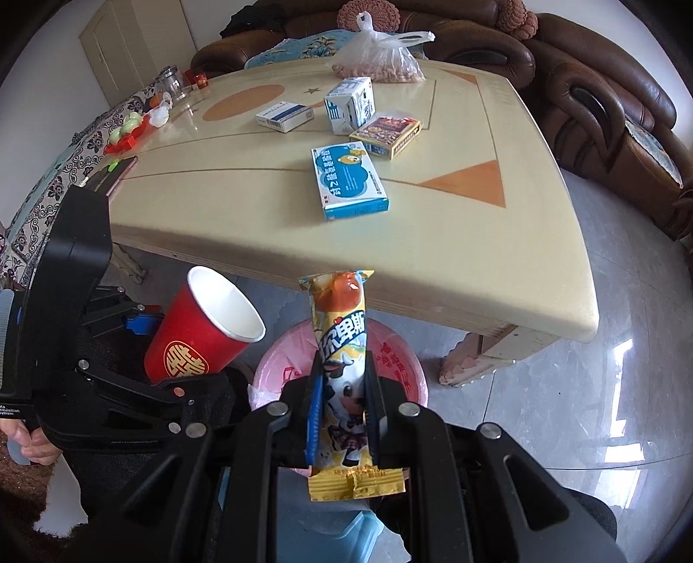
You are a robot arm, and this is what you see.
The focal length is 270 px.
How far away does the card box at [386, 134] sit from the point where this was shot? approximately 280 mm
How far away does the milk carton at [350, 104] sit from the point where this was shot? approximately 273 mm
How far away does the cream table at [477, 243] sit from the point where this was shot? approximately 221 mm
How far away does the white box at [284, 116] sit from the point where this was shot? approximately 338 mm
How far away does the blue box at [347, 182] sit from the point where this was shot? approximately 238 mm
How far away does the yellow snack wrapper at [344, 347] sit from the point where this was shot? approximately 105 mm
